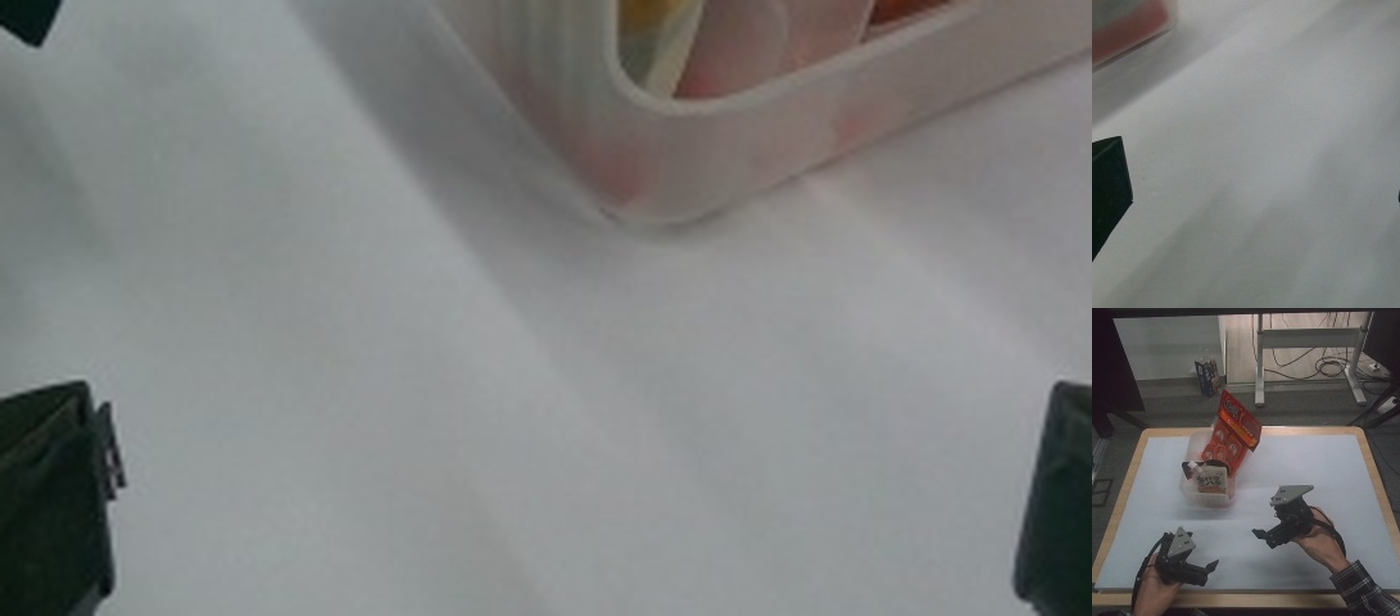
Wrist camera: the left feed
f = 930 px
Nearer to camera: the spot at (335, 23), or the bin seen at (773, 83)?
The bin seen at (773, 83)
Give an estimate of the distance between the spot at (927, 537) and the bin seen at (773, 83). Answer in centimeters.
10.0cm
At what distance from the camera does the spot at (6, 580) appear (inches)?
2.6in
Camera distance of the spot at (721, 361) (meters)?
0.220m
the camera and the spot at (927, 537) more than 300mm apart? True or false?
False
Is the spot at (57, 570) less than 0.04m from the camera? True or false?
False
